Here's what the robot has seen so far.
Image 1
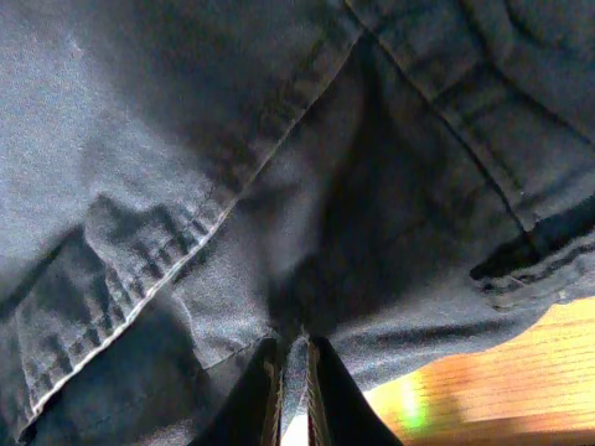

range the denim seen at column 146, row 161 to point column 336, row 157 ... 5.5 cm
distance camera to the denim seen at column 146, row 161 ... 11.6 cm
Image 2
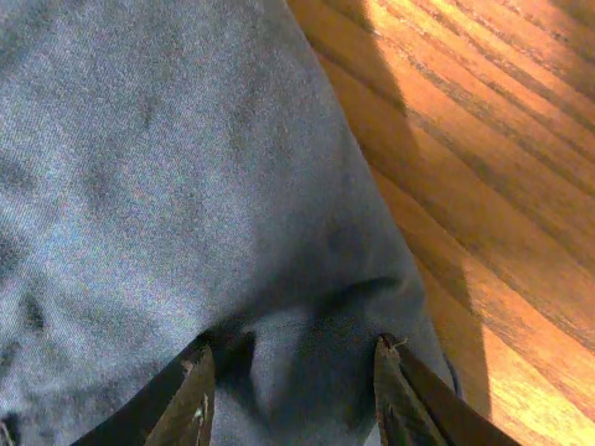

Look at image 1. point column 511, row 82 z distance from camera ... 10.3 cm
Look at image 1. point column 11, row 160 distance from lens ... 11.4 cm
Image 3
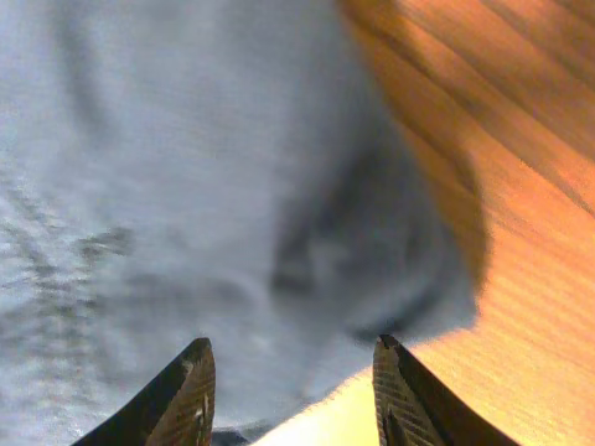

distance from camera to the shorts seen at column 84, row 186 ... 17.3 cm
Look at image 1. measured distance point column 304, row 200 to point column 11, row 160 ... 8.6 cm
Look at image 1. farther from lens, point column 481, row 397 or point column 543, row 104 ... point column 481, row 397
